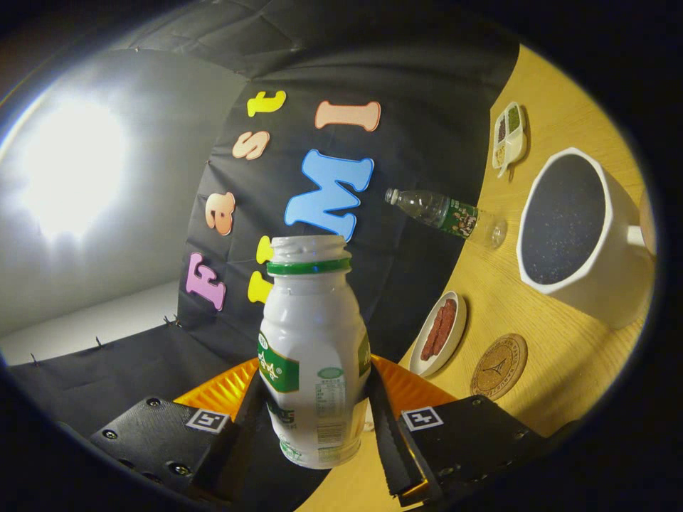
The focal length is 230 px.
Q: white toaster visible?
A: no
Q: How far into the scene is the spot at pixel <201, 275>, counting from the camera? Answer in inches.
A: approx. 44.5 inches
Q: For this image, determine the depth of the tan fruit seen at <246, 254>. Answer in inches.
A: There isn't a tan fruit in this view.
